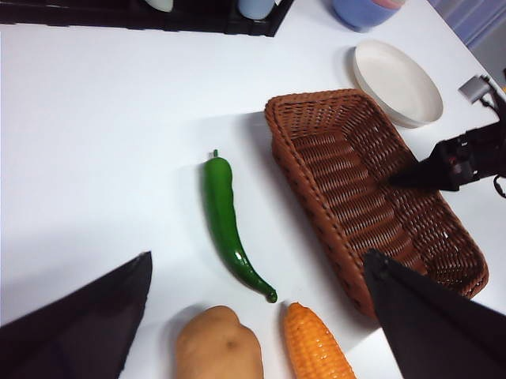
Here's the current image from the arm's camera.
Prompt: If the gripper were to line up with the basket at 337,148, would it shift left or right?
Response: To reach the basket at 337,148, the hand has to go right.

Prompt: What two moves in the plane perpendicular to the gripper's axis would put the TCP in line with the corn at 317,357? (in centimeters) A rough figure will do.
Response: To center the corn at 317,357 on the tool axis, the gripper moves 5 centimeters to the right and 17 centimeters down.

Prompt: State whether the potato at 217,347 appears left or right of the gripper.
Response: The lateral correction needed for the potato at 217,347 is to the left.

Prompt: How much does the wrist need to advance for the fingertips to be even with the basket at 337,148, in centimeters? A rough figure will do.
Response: The along-axis distance from the fingertips to the basket at 337,148 works out to 36 centimeters.

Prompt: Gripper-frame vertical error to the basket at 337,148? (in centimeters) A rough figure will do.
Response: The up/down move of the end effector in its own frame that lines it up with the basket at 337,148 is 5 centimeters down.

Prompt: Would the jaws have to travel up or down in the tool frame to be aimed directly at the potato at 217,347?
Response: In gripper coordinates, the vertical direction toward the potato at 217,347 is down.

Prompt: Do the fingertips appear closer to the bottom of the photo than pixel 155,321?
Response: No.

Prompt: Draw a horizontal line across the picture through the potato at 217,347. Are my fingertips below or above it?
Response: In the picture, the fingertips are above the potato at 217,347.

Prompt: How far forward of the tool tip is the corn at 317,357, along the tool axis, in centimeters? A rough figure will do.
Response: Projected onto the approach axis, the distance from the fingertips to the corn at 317,357 comes to 12 centimeters.

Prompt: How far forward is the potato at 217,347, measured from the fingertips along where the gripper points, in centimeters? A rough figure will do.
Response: In the pointing direction, the distance still to close between the jaws and the potato at 217,347 is 9 centimeters.

